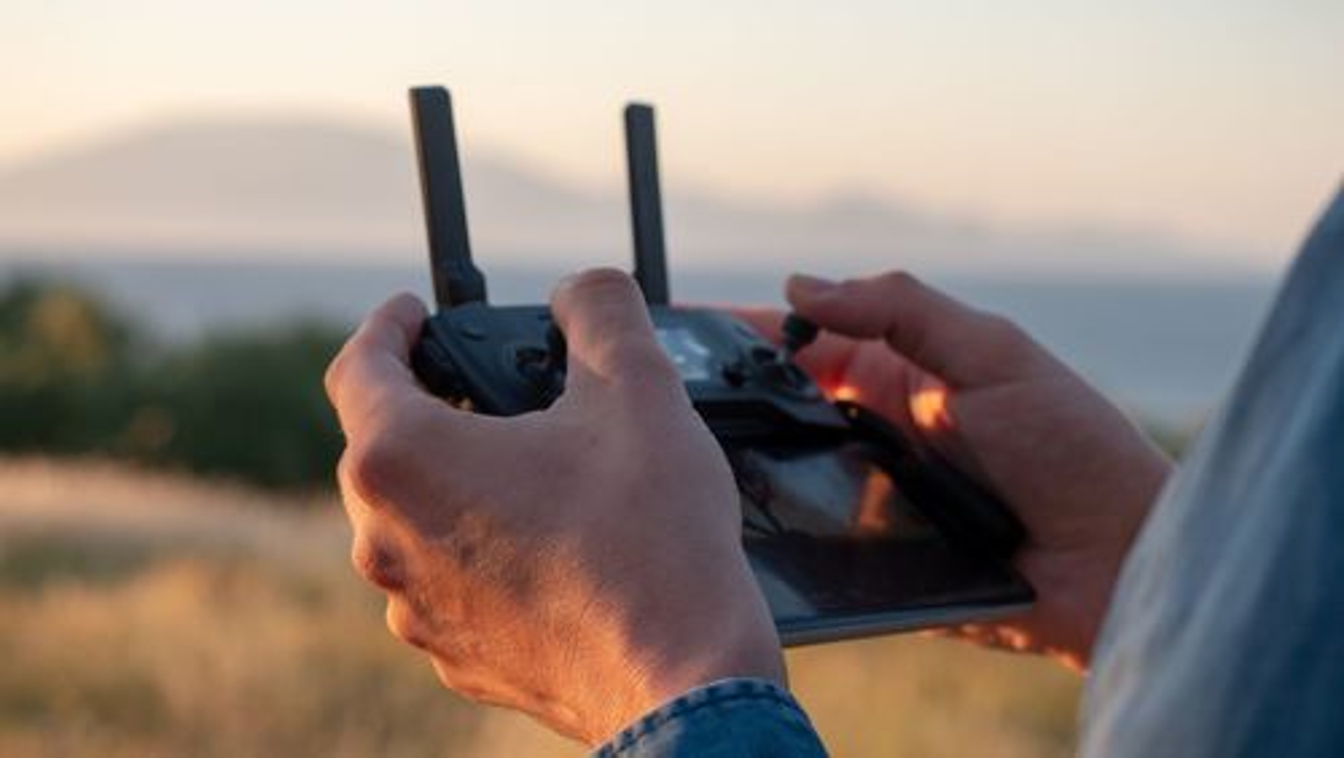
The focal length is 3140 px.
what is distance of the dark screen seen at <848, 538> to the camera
about 96.1 centimetres
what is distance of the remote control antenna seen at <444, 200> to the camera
about 93.3 centimetres
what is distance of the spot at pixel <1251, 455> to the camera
about 64.1 centimetres
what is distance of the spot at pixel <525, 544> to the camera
about 78.4 centimetres
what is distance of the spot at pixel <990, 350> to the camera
about 112.0 centimetres
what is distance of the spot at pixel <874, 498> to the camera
about 99.6 centimetres
